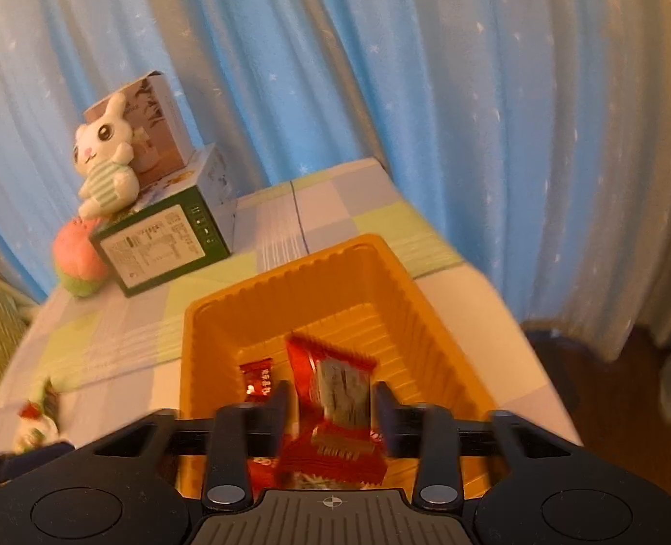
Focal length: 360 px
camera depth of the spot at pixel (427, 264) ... 41.2 cm.
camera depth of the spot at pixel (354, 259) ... 37.2 cm.
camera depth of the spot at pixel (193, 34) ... 54.4 cm.
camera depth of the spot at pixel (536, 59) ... 56.7 cm.
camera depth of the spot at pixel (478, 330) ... 32.1 cm.
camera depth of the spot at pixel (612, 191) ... 70.4 cm.
